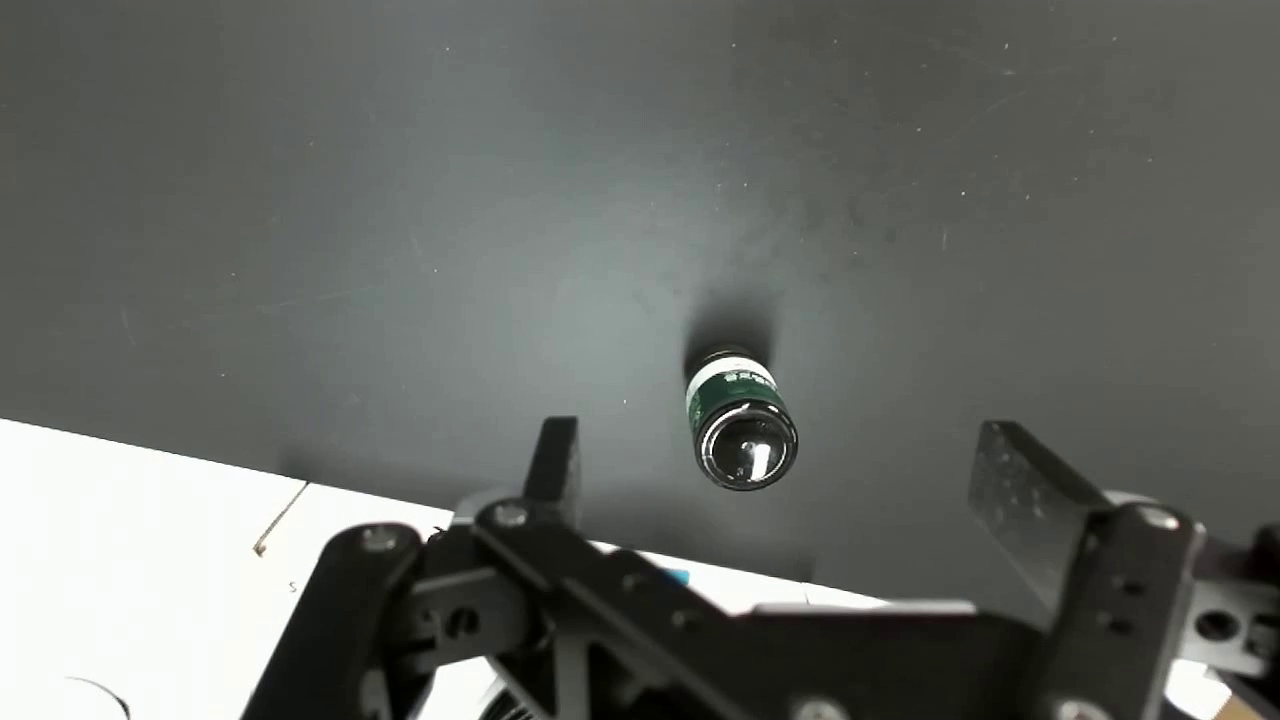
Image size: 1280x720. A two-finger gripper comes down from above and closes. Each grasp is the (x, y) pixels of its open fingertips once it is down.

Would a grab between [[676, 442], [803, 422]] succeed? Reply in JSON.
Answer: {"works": true}

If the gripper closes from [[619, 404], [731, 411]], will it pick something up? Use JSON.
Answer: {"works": false, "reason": "finger_hits_object"}

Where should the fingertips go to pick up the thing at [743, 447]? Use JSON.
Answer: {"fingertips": [[677, 445], [802, 404]]}

